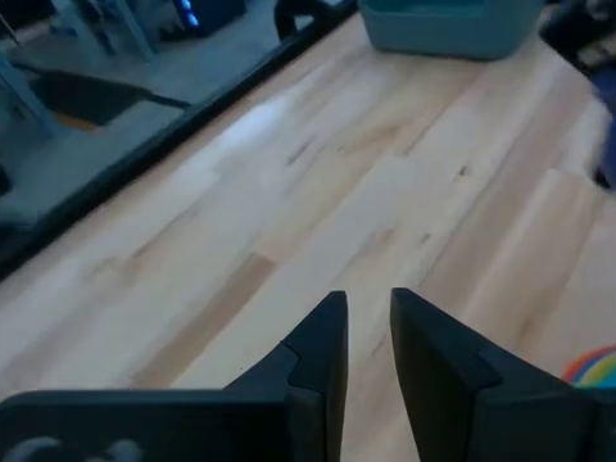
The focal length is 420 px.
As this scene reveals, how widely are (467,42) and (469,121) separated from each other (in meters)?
0.125

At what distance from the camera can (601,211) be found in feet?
0.896

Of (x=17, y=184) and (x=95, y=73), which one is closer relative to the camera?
(x=17, y=184)

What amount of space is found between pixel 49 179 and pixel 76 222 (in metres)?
2.326

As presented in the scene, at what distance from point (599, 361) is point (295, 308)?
178mm

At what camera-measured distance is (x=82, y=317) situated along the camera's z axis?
328 mm

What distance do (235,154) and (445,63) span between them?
0.855 feet

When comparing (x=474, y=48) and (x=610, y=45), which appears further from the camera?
(x=474, y=48)

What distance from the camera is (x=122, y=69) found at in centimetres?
337.7

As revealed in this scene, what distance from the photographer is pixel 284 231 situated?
13.36 inches

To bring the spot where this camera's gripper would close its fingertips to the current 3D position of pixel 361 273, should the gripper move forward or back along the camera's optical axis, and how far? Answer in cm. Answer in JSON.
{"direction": "forward", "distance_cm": 18.2}

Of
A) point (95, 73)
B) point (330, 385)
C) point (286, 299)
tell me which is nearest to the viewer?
point (330, 385)

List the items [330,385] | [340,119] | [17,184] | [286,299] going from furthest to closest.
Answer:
[17,184]
[340,119]
[286,299]
[330,385]

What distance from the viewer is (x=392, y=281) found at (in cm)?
27.9

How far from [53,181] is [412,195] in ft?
8.246

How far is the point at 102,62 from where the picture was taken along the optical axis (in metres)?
3.651

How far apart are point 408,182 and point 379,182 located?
0.99 inches

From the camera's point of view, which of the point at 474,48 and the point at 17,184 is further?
the point at 17,184

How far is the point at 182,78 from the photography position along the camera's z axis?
2.948m

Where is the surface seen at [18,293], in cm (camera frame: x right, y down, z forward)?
(-24.8, 5.4, 36.6)

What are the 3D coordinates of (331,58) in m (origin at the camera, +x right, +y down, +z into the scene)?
(0.032, -0.229, 0.553)

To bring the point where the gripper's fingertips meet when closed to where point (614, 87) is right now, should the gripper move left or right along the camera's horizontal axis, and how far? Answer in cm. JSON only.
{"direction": "right", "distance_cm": 7.9}

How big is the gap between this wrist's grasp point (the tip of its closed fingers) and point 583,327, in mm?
183

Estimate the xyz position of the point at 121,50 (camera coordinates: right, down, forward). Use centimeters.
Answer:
(-163.9, -158.6, 373.7)

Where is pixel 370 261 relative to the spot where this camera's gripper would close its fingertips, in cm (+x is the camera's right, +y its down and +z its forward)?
(2.9, 0.1, 18.7)

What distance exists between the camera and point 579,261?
0.825ft

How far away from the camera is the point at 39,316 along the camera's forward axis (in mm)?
341
